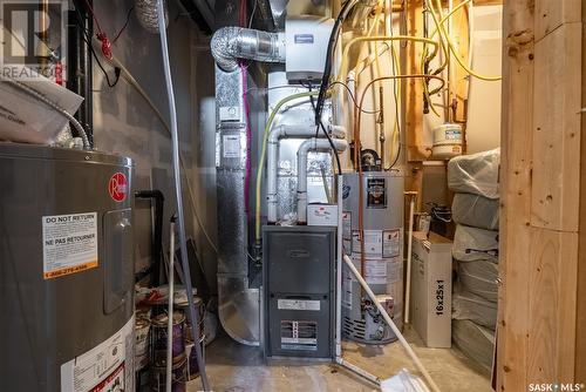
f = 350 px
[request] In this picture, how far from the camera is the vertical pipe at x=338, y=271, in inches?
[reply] 73.4 inches
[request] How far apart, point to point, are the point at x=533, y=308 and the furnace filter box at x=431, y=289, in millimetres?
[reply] 932 millimetres
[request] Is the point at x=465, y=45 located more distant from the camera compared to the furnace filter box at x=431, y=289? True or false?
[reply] true
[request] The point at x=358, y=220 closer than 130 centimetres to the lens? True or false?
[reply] false
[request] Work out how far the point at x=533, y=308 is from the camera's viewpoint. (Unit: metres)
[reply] 1.151 metres
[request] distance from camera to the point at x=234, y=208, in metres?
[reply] 2.228 metres
